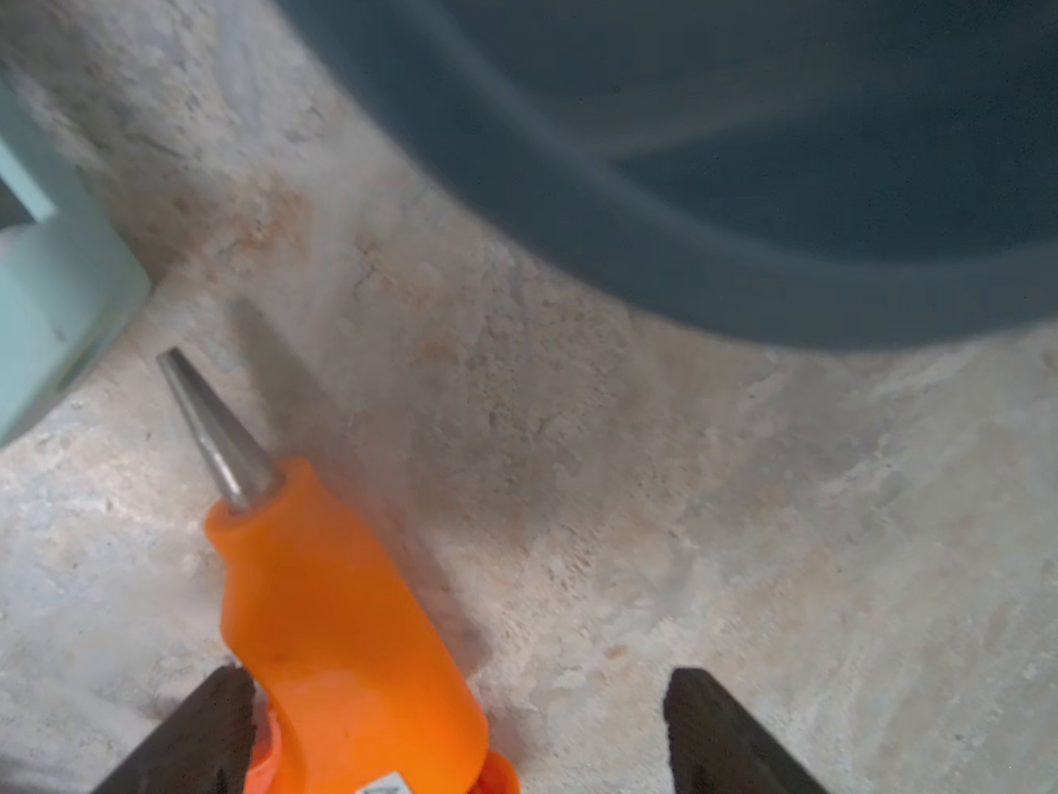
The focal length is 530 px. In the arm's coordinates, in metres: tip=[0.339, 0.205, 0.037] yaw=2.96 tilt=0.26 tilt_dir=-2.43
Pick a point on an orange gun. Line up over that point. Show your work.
Orange gun: at (345, 622)
Where the gripper would land: (457, 673)
Gap right in the image: about -0.020 m
Gap up in the image: about 0.014 m
Image right, in the arm's axes = (cos(yaw), sin(yaw)) = (cos(2.96), sin(2.96)) = (-0.984, 0.181)
Image up, in the arm's axes = (-sin(yaw), cos(yaw)) = (-0.181, -0.984)
Move = gap right * image right + gap up * image up = -0.020 * (-0.984, 0.181) + 0.014 * (-0.181, -0.984) = (0.017, -0.017) m
Target = tip + move = (0.339, 0.205) + (0.017, -0.017) = (0.356, 0.188) m
Length of the move = sqrt(0.017^2 + (-0.017)^2) = 0.024 m
Already lined up (within 0.02 m)? 0.024 >= 0.02, so no
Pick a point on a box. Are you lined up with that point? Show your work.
Box: at (792, 85)
Where the gripper would land: (457, 673)
Gap right in the image: about 0.060 m
Gap up in the image: about 0.096 m
Image right, in the arm's axes = (cos(yaw), sin(yaw)) = (cos(2.96), sin(2.96)) = (-0.984, 0.181)
Image up, in the arm's axes = (-sin(yaw), cos(yaw)) = (-0.181, -0.984)
Move = gap right * image right + gap up * image up = 0.060 * (-0.984, 0.181) + 0.096 * (-0.181, -0.984) = (-0.076, -0.084) m
Target = tip + move = (0.339, 0.205) + (-0.076, -0.084) = (0.263, 0.121) m
Length of the move = sqrt((-0.076)^2 + (-0.084)^2) = 0.113 m
Lined up (within 0.02 m)? 0.113 >= 0.02, so no
